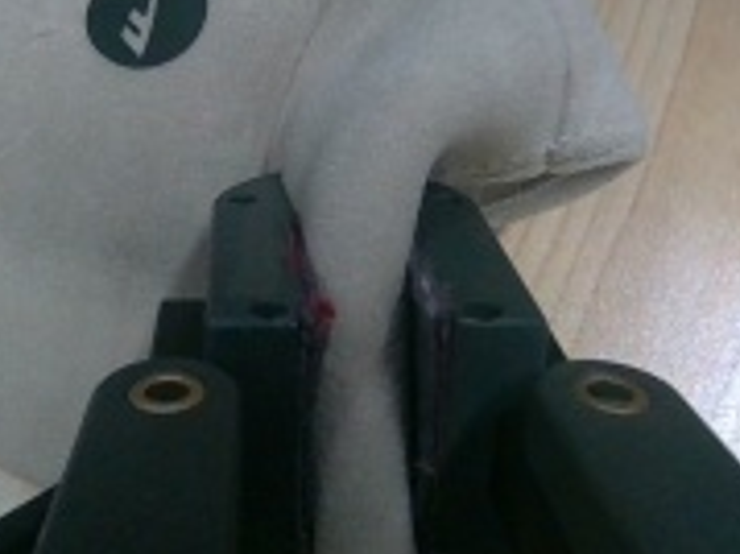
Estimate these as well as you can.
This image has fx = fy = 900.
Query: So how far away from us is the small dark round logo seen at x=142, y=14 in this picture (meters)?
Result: Estimated at 0.141 m.
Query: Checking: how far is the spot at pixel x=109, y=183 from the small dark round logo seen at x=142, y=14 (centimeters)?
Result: My estimate is 3.1 cm.
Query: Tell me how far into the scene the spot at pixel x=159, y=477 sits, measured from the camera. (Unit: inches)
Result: About 2.4 in from the camera.
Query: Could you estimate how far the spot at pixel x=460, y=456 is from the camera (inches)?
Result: The camera is 3.2 in from the spot at pixel x=460, y=456.
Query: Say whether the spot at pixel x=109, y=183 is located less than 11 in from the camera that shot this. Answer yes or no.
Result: Yes
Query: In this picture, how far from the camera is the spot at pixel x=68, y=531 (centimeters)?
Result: About 5.5 cm.
